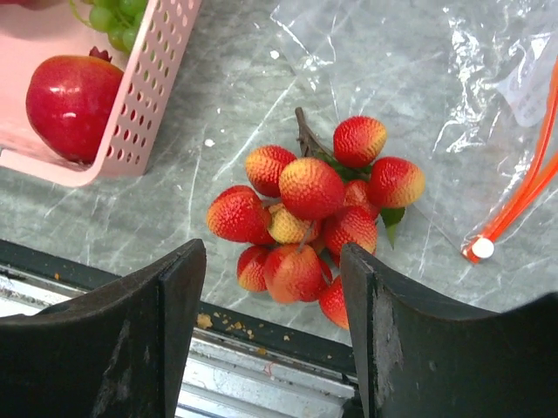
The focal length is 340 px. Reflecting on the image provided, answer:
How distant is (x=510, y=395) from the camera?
4.6 cm

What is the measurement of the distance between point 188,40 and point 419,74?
20.1cm

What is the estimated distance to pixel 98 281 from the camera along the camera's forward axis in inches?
11.84

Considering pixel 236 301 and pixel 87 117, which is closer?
pixel 87 117

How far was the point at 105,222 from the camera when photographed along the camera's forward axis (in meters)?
0.298

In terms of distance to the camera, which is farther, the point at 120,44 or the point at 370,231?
the point at 120,44

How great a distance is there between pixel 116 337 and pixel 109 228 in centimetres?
25.0

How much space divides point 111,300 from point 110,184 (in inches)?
9.69

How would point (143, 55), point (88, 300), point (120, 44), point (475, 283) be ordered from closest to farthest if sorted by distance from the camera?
point (88, 300)
point (143, 55)
point (120, 44)
point (475, 283)

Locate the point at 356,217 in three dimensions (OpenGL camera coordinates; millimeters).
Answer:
(47, -7, -231)

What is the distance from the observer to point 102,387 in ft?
0.237

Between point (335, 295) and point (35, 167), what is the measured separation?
210mm

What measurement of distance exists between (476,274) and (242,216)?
8.33 inches

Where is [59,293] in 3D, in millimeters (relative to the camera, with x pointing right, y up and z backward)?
(-200, -77, -300)

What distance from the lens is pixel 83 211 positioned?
0.299 meters

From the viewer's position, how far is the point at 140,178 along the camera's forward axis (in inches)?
11.71

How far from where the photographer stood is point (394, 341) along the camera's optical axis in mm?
84

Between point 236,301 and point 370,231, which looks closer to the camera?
point 370,231

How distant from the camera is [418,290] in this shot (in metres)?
0.090

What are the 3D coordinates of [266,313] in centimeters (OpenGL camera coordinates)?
(-1.7, -9.2, -29.6)

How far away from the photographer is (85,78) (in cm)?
22.6

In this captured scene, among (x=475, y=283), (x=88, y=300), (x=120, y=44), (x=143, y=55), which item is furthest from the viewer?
(x=475, y=283)

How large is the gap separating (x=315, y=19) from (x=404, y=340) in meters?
0.288
